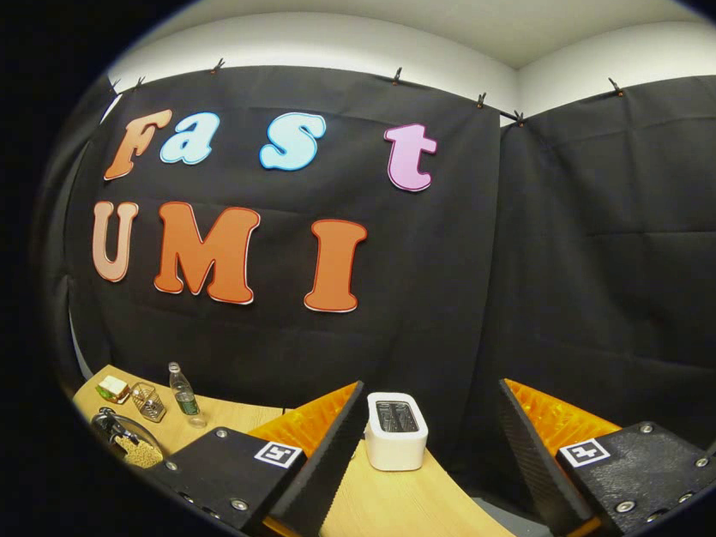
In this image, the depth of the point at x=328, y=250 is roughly 83.3 cm.
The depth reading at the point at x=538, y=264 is 76.5 cm.
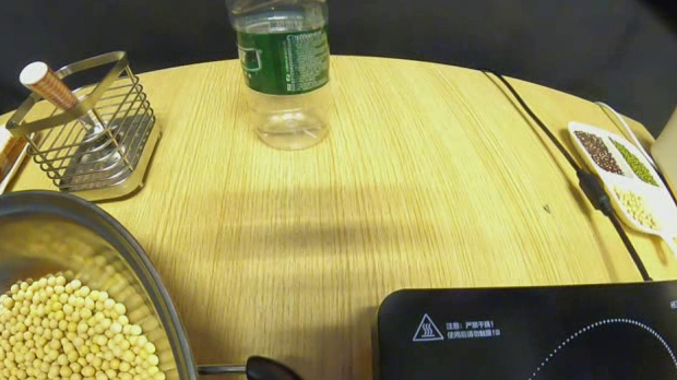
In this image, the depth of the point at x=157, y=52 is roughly 55.8 cm.
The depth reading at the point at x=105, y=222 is 12.8 cm.
